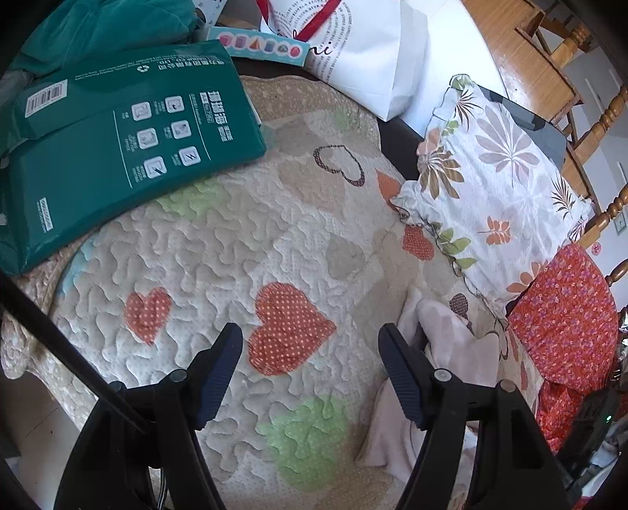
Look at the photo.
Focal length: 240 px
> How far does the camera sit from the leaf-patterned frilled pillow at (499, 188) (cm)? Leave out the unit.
37.9
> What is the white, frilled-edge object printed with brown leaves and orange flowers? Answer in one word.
Pillow
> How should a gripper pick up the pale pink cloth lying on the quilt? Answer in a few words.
Pinch a raised fold and lift
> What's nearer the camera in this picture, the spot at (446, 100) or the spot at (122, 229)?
spot at (122, 229)
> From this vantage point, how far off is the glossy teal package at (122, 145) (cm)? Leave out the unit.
15.7
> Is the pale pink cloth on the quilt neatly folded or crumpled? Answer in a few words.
Crumpled, not neatly folded
